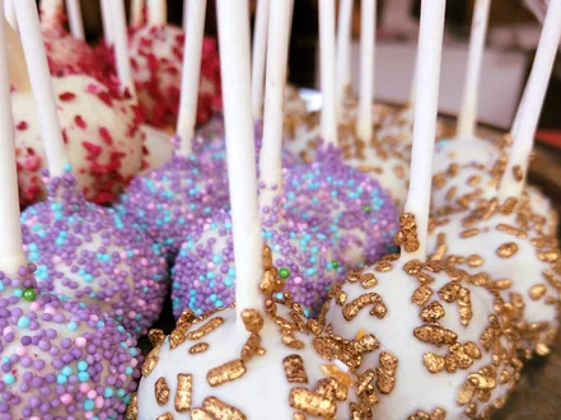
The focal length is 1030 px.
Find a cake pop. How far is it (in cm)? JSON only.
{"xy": [83, 135], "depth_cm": 23.8}
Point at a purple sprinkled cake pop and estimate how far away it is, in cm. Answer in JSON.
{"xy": [94, 257], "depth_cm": 21.3}
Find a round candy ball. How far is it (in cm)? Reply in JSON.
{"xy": [251, 419], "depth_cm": 17.2}
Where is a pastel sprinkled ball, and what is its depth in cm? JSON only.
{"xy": [12, 393], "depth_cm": 17.9}
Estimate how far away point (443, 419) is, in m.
0.194
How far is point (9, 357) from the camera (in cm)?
18.0
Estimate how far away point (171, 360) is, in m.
0.181
